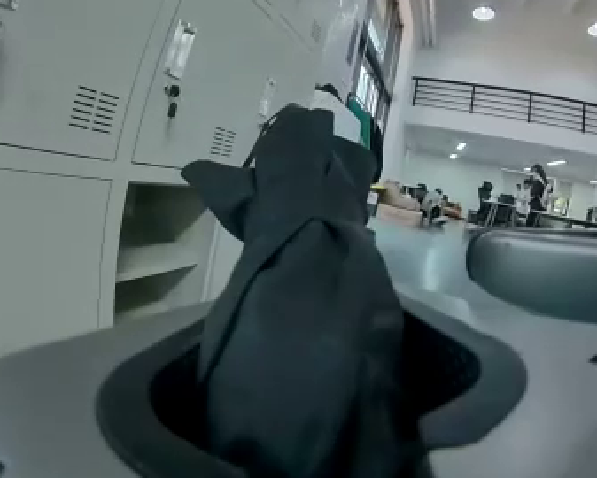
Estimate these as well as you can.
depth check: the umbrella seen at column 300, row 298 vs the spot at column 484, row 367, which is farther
umbrella seen at column 300, row 298
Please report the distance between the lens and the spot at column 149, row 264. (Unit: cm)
58.1
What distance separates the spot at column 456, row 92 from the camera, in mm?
4778
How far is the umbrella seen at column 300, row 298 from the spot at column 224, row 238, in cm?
60.8
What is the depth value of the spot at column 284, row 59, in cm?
62.2
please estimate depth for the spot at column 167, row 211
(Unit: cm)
75.2
